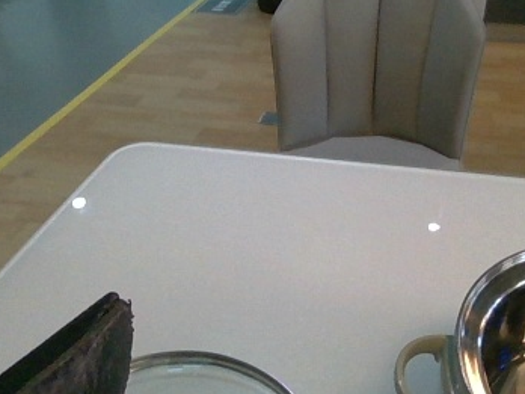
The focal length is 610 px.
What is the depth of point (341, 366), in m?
0.53
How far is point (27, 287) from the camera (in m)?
0.63
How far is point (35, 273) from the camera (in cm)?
64.5
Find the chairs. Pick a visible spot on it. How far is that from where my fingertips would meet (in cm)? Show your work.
Where the fingertips would meet: pixel (371, 314), depth ≈ 10.2 cm
Chairs: pixel (377, 52), depth ≈ 145.3 cm
Ahead = object depth - fingertip depth = 145.3 - 10.2 = 135.1 cm
Right of the fingertips ≈ 13.5 cm
Down from the fingertips ≈ -34.7 cm
Total distance = √(ahead² + right² + down²) = √(135.1² + 13.5² + (-34.7)²) = 140.1 cm
